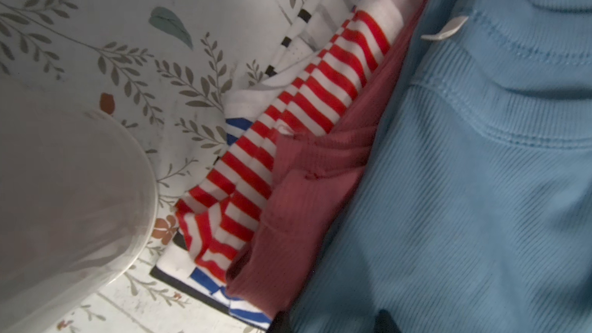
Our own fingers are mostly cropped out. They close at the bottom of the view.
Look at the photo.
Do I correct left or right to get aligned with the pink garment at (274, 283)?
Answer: left
